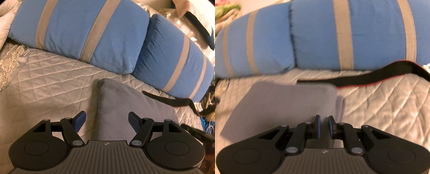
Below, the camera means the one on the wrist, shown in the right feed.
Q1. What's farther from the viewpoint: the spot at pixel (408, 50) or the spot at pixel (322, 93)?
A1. The spot at pixel (408, 50)

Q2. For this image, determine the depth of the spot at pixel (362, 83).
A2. ~0.284m

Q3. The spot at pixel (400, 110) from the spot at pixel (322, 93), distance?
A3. ~0.172m

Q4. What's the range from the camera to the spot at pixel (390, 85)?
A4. ~0.242m

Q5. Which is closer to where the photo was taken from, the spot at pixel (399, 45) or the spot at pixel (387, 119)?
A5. The spot at pixel (387, 119)

